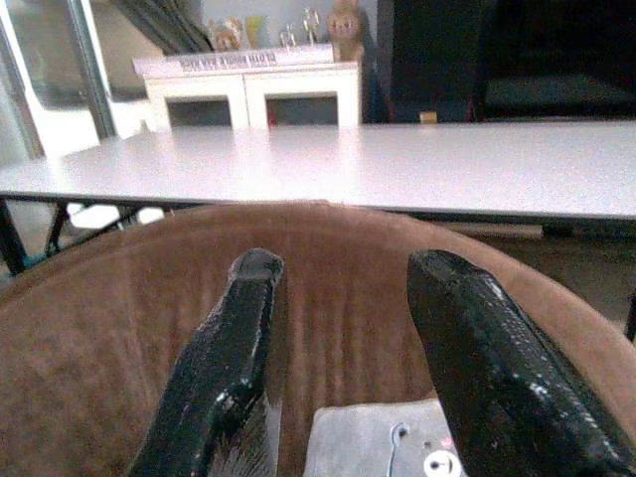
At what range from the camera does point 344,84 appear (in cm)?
112.7

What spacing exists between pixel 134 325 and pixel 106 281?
0.067 metres

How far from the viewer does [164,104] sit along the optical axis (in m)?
1.284

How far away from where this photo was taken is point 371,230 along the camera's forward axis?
501mm

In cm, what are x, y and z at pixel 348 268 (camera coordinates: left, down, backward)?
(-3.5, 4.0, -47.6)

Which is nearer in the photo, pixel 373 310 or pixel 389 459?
pixel 389 459

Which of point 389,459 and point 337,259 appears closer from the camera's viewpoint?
point 389,459

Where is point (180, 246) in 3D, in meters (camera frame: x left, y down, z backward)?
(0.185, 0.016, -0.534)

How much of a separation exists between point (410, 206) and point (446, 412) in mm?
524

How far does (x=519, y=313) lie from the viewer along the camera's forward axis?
0.066 metres

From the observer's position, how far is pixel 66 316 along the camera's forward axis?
48.6cm

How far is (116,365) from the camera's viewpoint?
498mm

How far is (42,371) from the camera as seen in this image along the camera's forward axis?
18.28 inches

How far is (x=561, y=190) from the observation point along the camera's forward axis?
0.625 metres

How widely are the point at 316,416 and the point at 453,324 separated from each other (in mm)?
430

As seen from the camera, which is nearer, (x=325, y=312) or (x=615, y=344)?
(x=615, y=344)

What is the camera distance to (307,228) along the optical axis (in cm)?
51.6

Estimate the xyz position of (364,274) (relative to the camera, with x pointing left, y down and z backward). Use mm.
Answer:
(-52, 47, -468)

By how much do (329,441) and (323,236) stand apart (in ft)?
0.760

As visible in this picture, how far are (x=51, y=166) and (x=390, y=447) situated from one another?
3.048 ft

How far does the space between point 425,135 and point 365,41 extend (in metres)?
0.518
